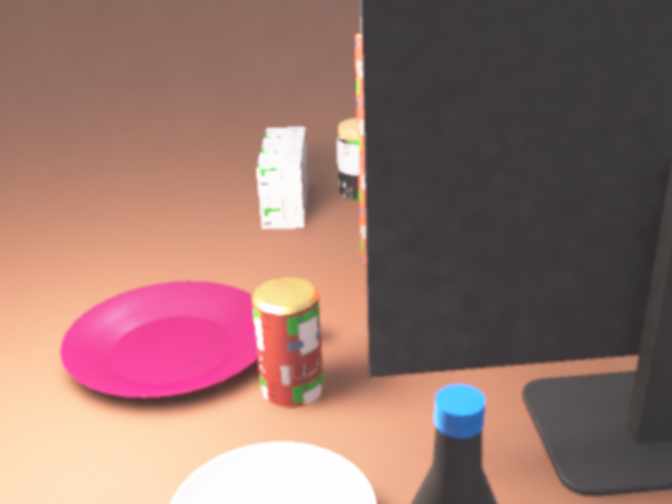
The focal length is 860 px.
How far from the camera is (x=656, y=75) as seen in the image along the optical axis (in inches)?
25.95

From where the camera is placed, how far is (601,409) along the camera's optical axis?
84.2 cm

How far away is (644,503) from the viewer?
29.17 inches

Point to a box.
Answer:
[282, 177]

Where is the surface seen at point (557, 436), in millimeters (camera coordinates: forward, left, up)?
(809, -211, -176)

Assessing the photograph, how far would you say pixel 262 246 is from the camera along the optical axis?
1208mm

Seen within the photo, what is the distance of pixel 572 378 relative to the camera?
0.89 metres

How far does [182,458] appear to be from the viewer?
816 mm

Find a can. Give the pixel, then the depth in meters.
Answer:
(289, 341), 0.836 meters

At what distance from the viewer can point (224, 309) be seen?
1037mm

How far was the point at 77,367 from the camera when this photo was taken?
92.3 cm
